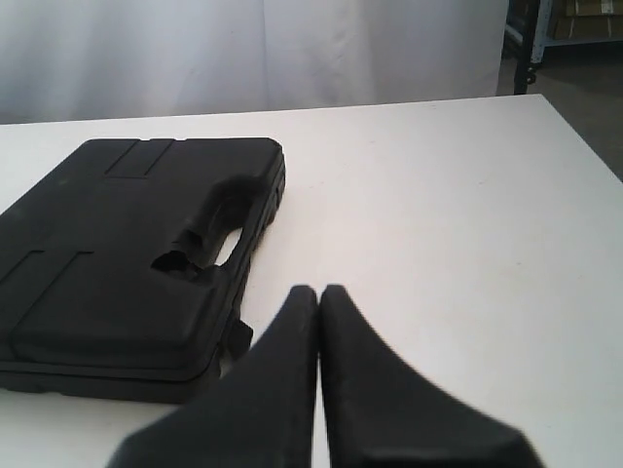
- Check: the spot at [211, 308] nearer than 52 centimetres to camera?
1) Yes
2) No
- 1
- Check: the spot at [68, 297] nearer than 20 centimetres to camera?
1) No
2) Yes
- 1
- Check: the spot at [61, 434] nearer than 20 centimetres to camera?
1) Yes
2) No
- 2
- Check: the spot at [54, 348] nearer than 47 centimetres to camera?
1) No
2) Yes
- 2
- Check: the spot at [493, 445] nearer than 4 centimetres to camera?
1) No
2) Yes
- 1
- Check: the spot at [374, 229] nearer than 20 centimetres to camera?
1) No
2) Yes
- 1
